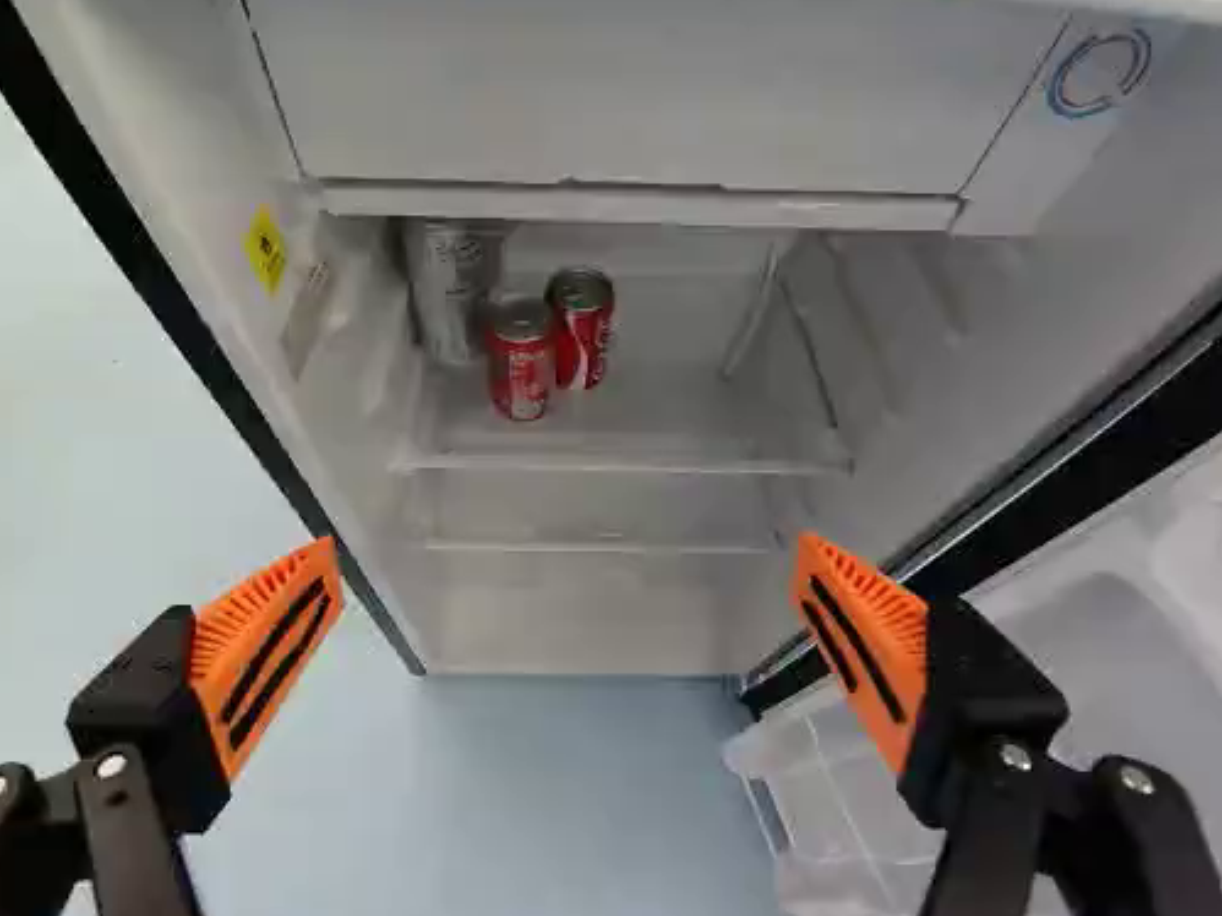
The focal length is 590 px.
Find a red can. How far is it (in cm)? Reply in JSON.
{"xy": [579, 295], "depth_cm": 47.8}
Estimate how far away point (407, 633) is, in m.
0.620
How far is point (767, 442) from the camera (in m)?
0.662
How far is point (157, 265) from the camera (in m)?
0.229
